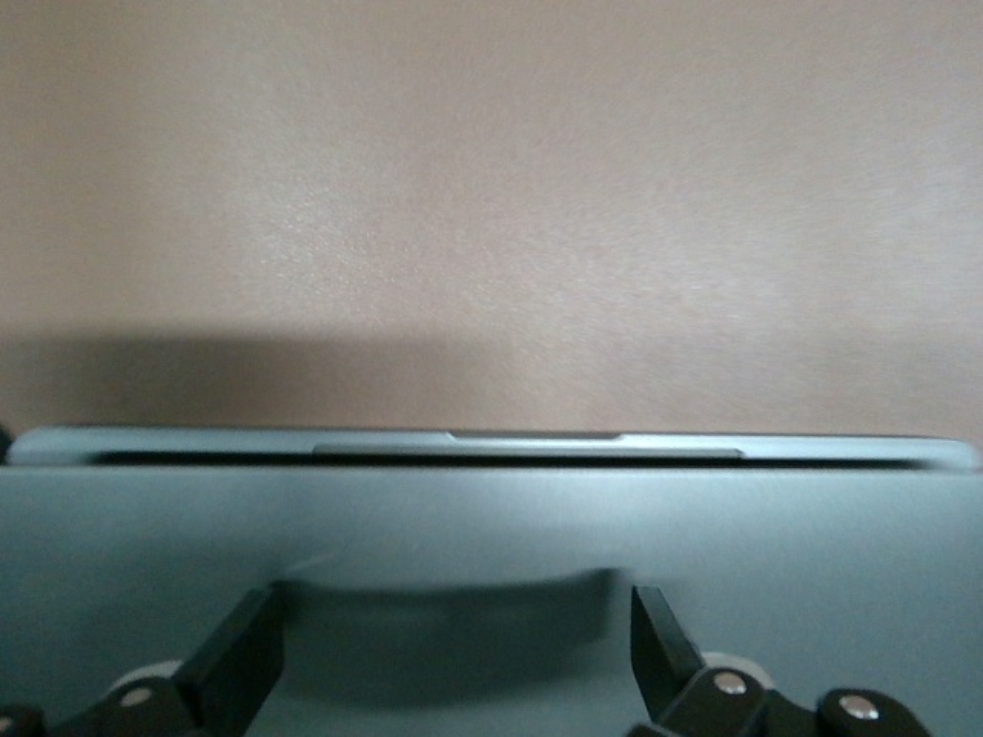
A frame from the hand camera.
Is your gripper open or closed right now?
Open, with the fingers apart.

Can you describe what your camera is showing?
A grey, smooth-surfaced item that looks like a closed laptop fills the lower part of the view, with a plain beige surface beyond it and two black gripper fingers at the bottom.

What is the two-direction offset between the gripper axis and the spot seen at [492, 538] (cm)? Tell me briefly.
0.9 centimeters right and 1.7 centimeters up, then it's aligned.

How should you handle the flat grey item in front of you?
Touch it gently and avoid pressing hard or scraping its smooth surface with the fingers.

